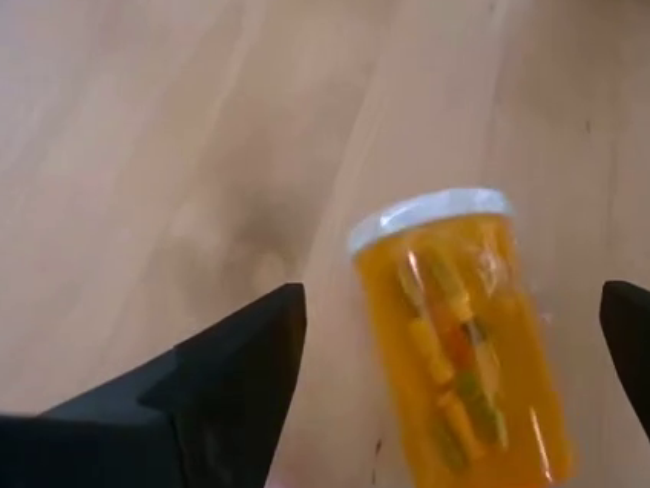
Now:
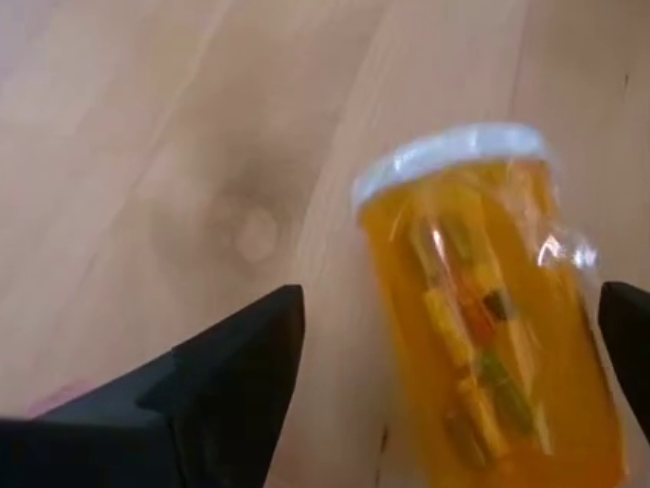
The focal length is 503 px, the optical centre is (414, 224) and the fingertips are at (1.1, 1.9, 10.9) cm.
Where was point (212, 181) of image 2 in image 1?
[228, 228]
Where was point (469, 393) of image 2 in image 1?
[449, 407]
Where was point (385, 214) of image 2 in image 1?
[376, 259]
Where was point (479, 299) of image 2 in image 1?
[456, 328]
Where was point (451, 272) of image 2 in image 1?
[431, 306]
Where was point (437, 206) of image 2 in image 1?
[418, 253]
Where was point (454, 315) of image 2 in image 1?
[434, 341]
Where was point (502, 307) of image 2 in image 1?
[471, 336]
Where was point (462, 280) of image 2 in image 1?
[441, 313]
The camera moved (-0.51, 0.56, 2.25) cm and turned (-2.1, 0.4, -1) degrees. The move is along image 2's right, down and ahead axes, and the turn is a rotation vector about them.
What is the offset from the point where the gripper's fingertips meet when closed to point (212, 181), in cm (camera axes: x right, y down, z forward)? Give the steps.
Match in image 1: (228, 228)
Lens distortion: small
Corrected for the turn = (228, 228) rotated by (2.1, -0.4, 1) degrees = (224, 206)
Disparity in y = 206 - 181 = 25 px
Pixels from centre = 206 - 224 = -18 px
Depth = (focal length * move down - pixels from centre * move ahead) / disparity = (503 * 0.56 - (-18) * 2.25) / 25 = (281.68 - (-40.5)) / 25 = 322.18 / 25 = 12.9 cm
Right of the camera = (x - centre x) * depth / focal length = (212 - 414) * 12.9 / 503 = -5.2 cm
Down from the camera = (y - centre y) * depth / focal length = (181 - 224) * 12.9 / 503 = -1.1 cm
From the fingertips = (right, down, depth) - fingertips = (-5.2, -1.1, 12.9) - (1.1, 1.9, 10.9) = (-6.3, -3.0, 2.0) cm
Would the fingertips close on that exact spot? no
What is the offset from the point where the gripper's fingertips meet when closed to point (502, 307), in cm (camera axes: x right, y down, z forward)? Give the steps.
Match in image 1: (471, 336)
Lens distortion: small
Corrected for the turn = (471, 336) rotated by (2.1, -0.4, 1) degrees = (465, 318)
Disparity in x = 465 - 502 = -37 px
Pixels from centre = 465 - 414 = 51 px
Depth = (focal length * move right - pixels from centre * move ahead) / disparity = (503 * (-0.51) - 51 * 2.25) / (-37) = (-256.53 - 114.75) / (-37) = -371.28 / (-37) = 10.0 cm
Right of the camera = (x - centre x) * depth / focal length = (502 - 414) * 10.0 / 503 = 1.7 cm
Down from the camera = (y - centre y) * depth / focal length = (307 - 224) * 10.0 / 503 = 1.7 cm
From the fingertips = (right, down, depth) - fingertips = (1.7, 1.7, 10.0) - (1.1, 1.9, 10.9) = (0.6, -0.2, -0.9) cm
Would the fingertips close on that exact spot? yes
